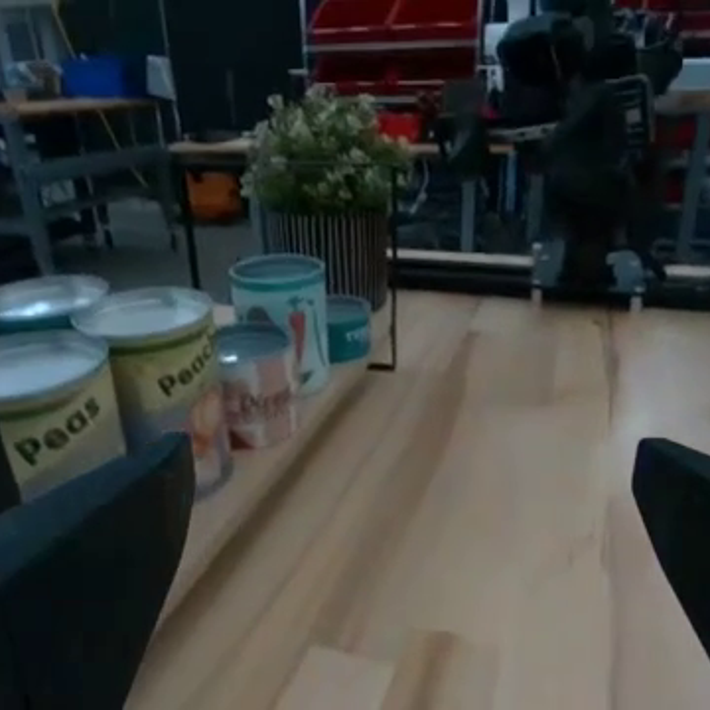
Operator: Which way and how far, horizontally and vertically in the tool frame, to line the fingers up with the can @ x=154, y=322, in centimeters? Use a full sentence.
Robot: In the gripper frame, pointing the fingers straight at the can @ x=154, y=322 calls for a shift of 11.6 centimeters to the left and 3.2 centimeters down.
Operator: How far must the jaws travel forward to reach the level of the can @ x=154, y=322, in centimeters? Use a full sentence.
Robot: Counting only the direction the gripper points, the can @ x=154, y=322 is ahead of the jaw tips by 20.0 centimeters.
